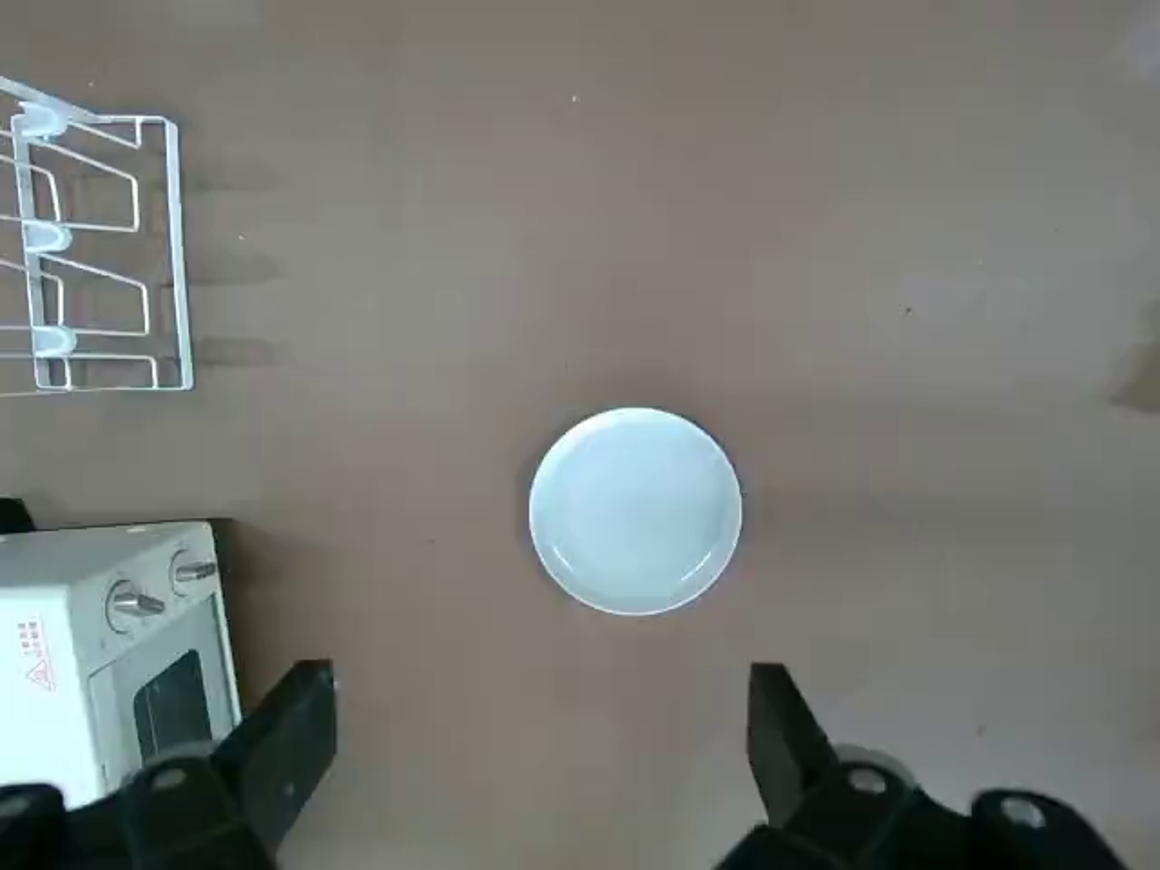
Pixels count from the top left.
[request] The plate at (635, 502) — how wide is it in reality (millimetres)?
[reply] 184
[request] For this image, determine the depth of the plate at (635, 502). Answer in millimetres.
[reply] 621
